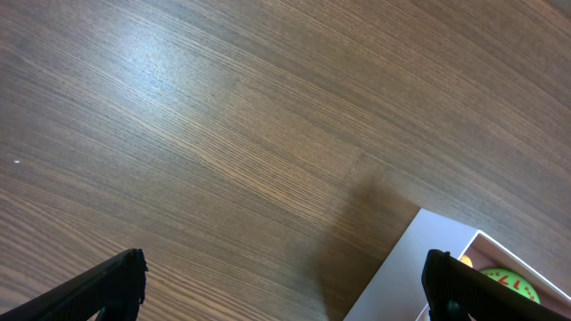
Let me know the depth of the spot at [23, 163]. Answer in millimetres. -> 302 mm
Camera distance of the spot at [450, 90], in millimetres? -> 354 mm
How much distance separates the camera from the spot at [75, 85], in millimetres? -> 304 mm
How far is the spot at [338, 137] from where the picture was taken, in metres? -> 0.341 m
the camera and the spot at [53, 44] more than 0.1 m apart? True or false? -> true
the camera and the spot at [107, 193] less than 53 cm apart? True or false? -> true
